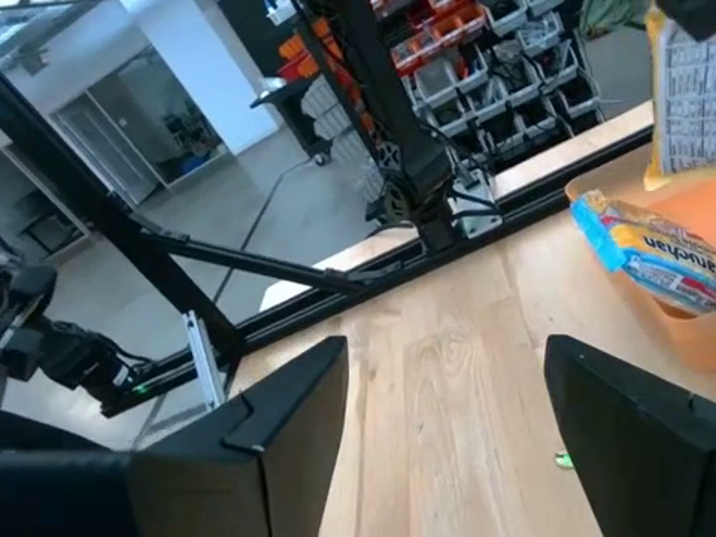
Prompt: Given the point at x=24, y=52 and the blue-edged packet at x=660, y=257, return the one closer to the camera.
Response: The blue-edged packet at x=660, y=257

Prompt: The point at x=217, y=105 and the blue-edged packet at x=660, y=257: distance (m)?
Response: ~5.76 m

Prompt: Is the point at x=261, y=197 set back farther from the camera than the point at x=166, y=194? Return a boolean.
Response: False

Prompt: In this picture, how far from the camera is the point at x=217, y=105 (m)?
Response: ~5.50 m

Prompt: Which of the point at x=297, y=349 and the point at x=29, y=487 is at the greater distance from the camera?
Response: The point at x=297, y=349

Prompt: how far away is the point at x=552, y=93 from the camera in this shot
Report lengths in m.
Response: ~2.03 m

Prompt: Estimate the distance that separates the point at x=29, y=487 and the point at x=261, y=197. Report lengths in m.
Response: ~4.74 m

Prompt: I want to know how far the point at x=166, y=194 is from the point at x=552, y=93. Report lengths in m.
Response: ~4.94 m

